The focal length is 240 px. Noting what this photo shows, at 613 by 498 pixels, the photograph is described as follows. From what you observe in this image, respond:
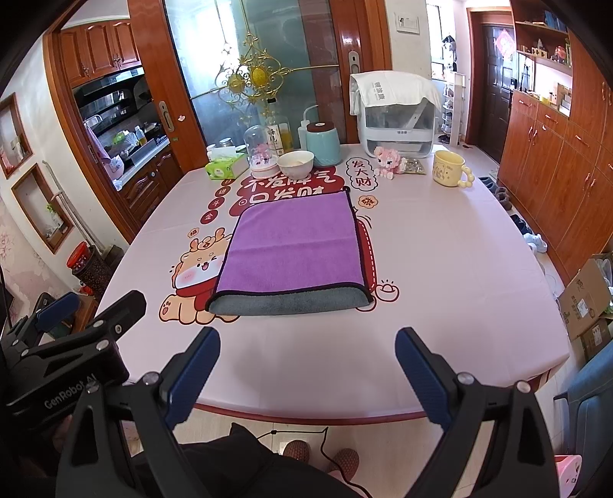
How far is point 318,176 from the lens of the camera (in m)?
0.675

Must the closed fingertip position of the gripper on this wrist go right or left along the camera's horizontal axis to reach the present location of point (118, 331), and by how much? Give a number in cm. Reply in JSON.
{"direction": "left", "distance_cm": 10.7}

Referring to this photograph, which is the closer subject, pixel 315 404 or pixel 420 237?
pixel 315 404

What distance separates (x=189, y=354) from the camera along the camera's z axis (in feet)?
0.281

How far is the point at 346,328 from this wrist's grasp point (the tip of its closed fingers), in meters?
0.242

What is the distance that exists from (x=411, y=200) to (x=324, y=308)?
0.367 m

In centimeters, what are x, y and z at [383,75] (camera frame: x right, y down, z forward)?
(23.1, -56.8, 51.3)

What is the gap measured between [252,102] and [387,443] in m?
1.494

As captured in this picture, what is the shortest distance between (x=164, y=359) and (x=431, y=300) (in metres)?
0.494

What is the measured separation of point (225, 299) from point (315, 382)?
0.209 metres

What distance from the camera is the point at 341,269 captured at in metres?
0.427

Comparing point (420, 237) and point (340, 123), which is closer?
point (420, 237)

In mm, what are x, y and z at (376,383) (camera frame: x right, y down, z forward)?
(98, 170, 290)

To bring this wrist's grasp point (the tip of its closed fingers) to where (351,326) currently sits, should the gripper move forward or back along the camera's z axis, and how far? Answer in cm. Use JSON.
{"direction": "forward", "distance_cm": 22.5}

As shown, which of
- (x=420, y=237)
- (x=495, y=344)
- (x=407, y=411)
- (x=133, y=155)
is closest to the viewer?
(x=407, y=411)

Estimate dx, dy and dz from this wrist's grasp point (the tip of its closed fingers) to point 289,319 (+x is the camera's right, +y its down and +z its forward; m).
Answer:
(-0.032, 0.058, 0.250)

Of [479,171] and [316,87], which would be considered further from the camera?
[479,171]

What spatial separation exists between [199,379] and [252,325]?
303 millimetres

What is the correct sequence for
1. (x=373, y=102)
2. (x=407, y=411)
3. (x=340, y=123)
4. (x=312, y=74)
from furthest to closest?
(x=340, y=123), (x=312, y=74), (x=373, y=102), (x=407, y=411)

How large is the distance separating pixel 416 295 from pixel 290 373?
0.799 feet

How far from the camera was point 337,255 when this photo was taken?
1.477 ft

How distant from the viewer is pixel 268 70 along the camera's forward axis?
2.066 ft

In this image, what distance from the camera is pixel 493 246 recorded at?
0.404 metres

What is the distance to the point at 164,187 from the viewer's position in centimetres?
164.0

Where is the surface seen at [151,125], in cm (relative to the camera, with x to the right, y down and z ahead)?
(-146.7, -129.5, 154.9)

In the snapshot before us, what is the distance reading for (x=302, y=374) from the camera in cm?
31.6

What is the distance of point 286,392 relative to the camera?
300 millimetres
